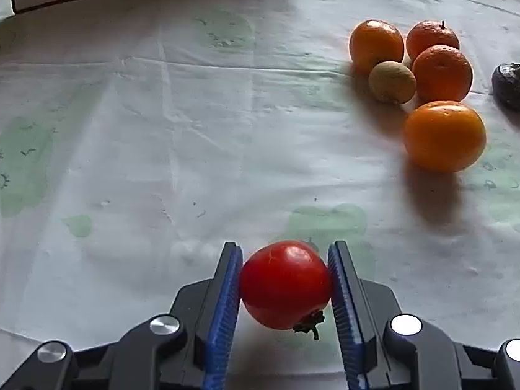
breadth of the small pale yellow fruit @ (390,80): 2.8 cm
